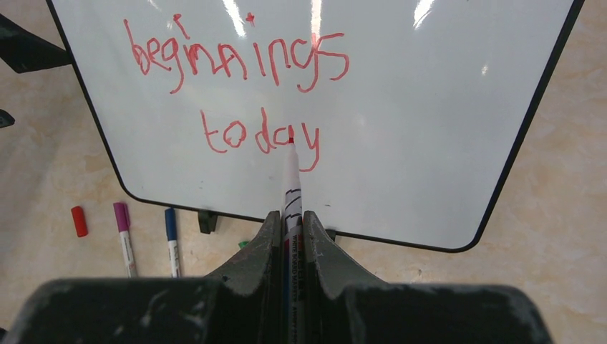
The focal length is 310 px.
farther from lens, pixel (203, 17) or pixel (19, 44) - pixel (19, 44)
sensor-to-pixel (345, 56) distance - 9.6 in
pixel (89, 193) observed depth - 17.1 in
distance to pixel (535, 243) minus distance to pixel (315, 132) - 2.1 in
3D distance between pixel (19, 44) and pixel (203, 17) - 8.0 in
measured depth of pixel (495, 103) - 9.2 in
